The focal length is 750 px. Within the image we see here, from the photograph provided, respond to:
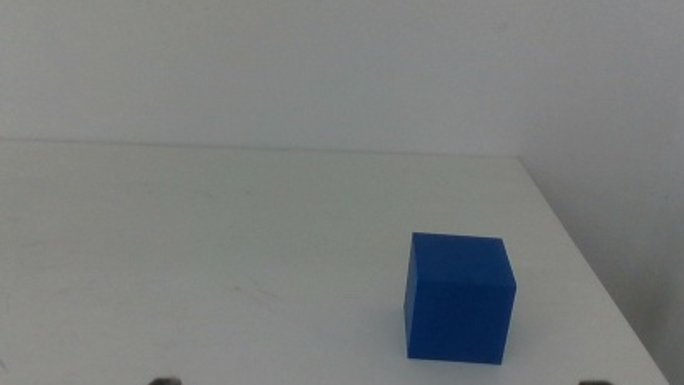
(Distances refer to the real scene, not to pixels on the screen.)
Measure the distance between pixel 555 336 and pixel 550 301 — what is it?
3.7cm

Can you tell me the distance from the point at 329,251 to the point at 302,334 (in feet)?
0.313

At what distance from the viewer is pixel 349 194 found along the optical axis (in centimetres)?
57.4

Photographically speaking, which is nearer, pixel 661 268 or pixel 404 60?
pixel 404 60

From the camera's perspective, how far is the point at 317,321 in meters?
0.418

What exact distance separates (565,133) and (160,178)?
0.346 m

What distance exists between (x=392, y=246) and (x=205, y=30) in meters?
0.240

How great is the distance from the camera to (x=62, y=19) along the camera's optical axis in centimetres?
59.3

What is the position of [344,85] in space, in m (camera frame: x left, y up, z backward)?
(-0.002, 0.089, -0.628)

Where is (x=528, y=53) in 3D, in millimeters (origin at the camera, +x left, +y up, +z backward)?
(-154, 114, -629)

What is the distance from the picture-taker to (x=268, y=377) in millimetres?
371

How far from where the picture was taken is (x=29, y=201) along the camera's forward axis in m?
0.532

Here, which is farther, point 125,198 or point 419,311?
point 125,198

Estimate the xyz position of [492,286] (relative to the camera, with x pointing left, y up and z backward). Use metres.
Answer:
(-0.074, -0.046, -0.366)

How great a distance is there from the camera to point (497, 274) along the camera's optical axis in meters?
0.376

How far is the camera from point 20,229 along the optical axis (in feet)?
1.616

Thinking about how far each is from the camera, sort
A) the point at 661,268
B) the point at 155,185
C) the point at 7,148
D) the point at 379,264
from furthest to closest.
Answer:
the point at 661,268
the point at 7,148
the point at 155,185
the point at 379,264

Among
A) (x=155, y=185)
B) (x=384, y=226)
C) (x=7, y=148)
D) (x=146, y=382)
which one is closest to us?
(x=146, y=382)

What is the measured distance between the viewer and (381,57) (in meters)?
0.621

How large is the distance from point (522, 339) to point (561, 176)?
29.5 cm

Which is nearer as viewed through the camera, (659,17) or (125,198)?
(125,198)

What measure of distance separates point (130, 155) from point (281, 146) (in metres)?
0.126

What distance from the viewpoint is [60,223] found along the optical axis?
503 millimetres
